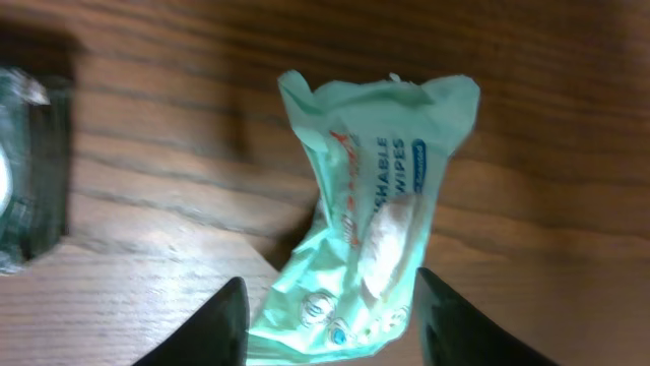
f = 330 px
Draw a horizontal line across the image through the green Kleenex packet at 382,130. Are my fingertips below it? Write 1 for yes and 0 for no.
1.

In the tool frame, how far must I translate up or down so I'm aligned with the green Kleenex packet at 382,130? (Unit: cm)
It's 4.3 centimetres up in the gripper's frame.

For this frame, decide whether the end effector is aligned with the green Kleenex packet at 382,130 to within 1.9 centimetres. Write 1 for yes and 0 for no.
0

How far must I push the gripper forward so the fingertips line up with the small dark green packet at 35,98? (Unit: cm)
Looks like 2.2 centimetres.

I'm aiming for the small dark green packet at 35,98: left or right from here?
Left, no doubt.

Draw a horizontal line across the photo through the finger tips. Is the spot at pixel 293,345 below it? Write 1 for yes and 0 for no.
1.

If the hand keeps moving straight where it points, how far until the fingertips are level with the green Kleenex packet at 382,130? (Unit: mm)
Something like 28 millimetres.

